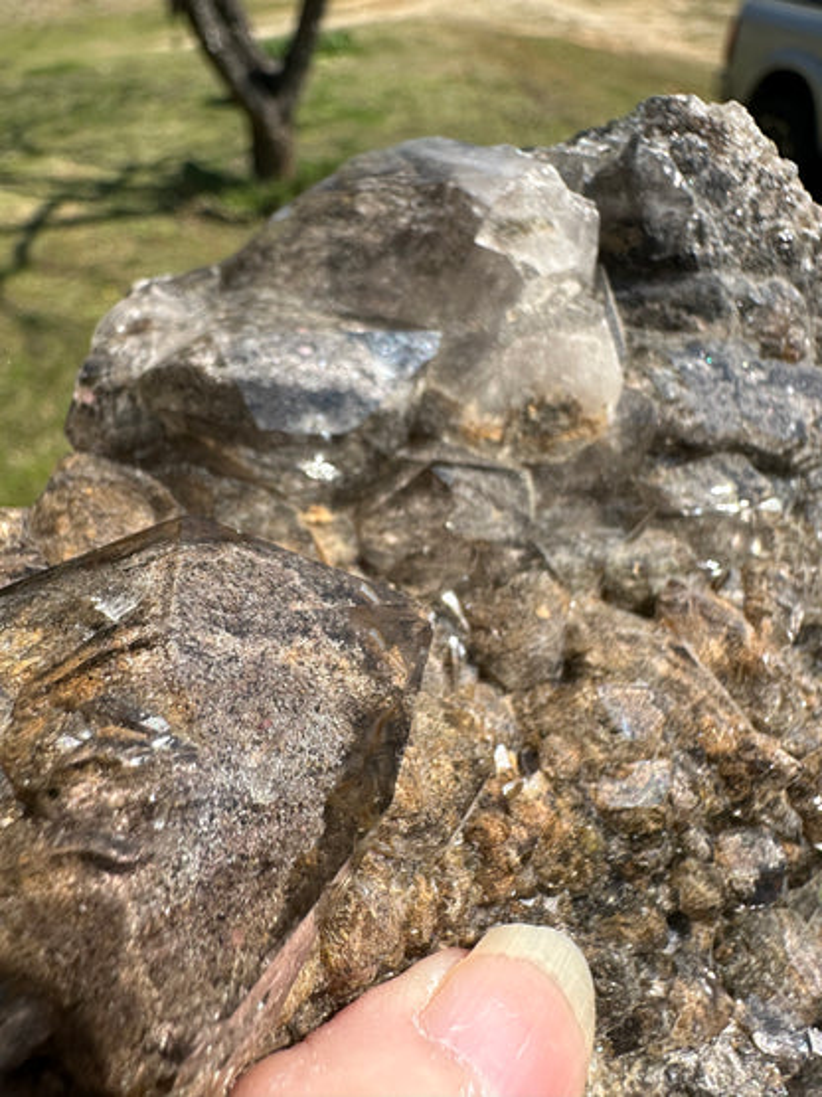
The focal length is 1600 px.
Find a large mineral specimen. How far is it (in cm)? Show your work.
Pixel: (368, 329)
Endpoints: (72, 412), (593, 265)
Apparent size = √((593 − 72)² + (412 − 265)²) = 541 px
True size ≈ 5.5 cm
Distance = focal length × true size / apparent size = 1600 × 5.5 / 541 = 16.3 cm
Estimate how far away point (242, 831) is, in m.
0.122
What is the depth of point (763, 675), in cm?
15.7
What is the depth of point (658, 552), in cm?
16.5
